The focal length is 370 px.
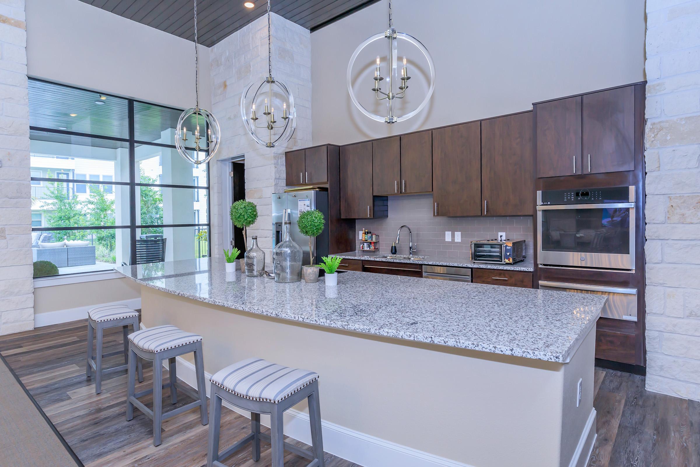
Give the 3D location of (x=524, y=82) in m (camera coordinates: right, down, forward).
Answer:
(1.80, -1.56, 3.85)

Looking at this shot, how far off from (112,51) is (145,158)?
1454mm

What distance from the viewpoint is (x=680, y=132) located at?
263 cm

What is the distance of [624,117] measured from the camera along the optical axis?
288cm

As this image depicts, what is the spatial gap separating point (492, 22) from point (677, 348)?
3.49 meters

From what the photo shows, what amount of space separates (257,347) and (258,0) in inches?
179

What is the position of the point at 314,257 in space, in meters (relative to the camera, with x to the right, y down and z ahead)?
(-0.45, 0.30, 4.73)

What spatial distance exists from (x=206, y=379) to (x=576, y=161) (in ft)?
11.1

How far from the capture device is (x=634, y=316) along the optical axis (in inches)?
115

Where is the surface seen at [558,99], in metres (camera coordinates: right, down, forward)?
(1.79, -1.15, 3.20)

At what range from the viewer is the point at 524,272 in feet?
11.2

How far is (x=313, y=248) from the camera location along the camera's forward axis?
4.70m

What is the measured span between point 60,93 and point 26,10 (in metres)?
0.93

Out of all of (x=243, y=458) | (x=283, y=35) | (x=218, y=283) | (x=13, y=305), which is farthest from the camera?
(x=283, y=35)

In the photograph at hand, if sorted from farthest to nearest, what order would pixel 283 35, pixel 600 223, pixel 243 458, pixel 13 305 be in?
pixel 283 35 → pixel 13 305 → pixel 600 223 → pixel 243 458

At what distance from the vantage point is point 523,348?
4.01 ft

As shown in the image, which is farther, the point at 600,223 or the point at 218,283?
the point at 600,223

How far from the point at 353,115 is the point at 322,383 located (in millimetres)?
4124

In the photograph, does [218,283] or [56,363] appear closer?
[218,283]

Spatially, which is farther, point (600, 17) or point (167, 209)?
point (167, 209)

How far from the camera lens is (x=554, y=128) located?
321 centimetres

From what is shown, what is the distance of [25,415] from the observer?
246cm

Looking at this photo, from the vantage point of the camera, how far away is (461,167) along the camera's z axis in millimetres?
3965
